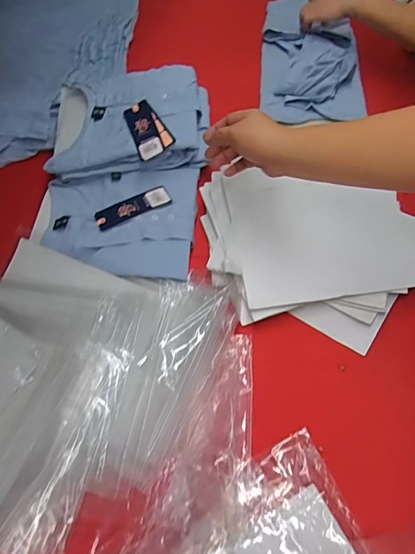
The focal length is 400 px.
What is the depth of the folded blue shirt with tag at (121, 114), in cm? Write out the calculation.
Endpoints: (44, 165), (205, 150)
Real span ≈ 28.6 cm
Span in the image = √((205 - 44)² + (165 - 150)²) = 162 px
Depth = focal length · real span / span in the image = 400 · 28.6 / 162 = 70.6 cm
